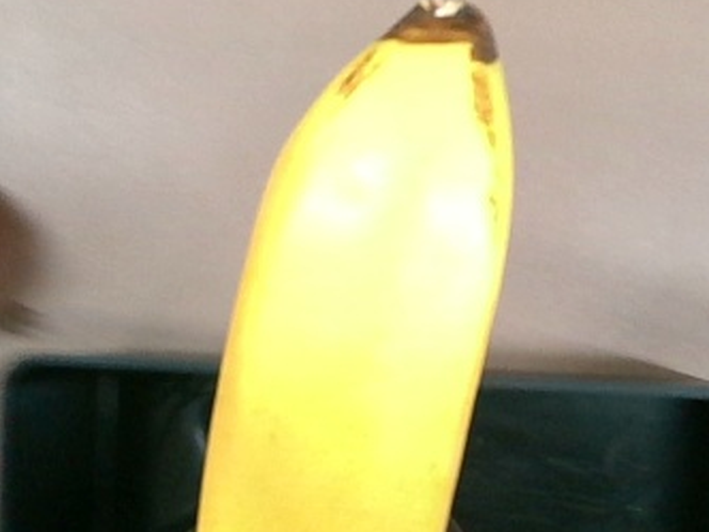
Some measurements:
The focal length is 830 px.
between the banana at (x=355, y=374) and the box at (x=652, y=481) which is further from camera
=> The farther one is the box.
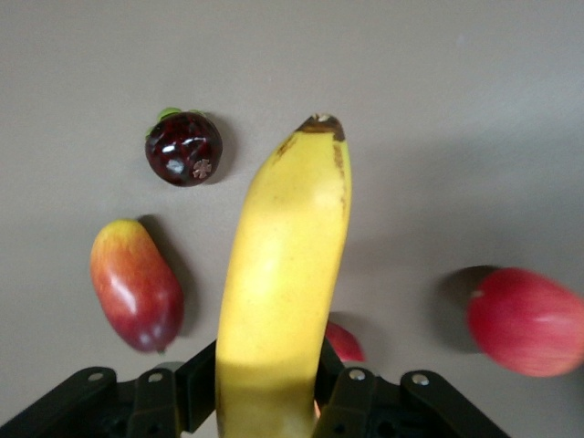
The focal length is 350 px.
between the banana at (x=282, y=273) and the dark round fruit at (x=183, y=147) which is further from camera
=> The farther one is the dark round fruit.
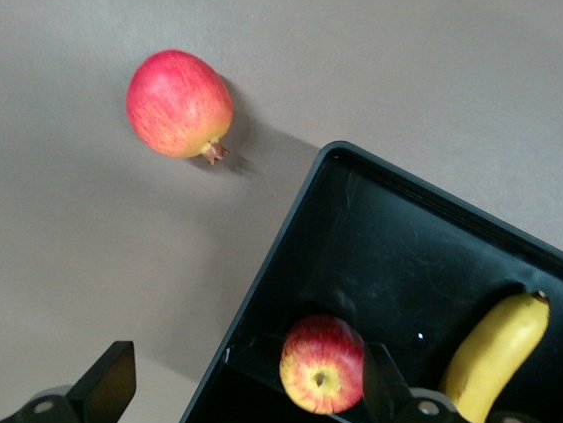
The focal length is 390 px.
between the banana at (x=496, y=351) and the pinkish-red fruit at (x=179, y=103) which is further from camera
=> The farther one is the banana.
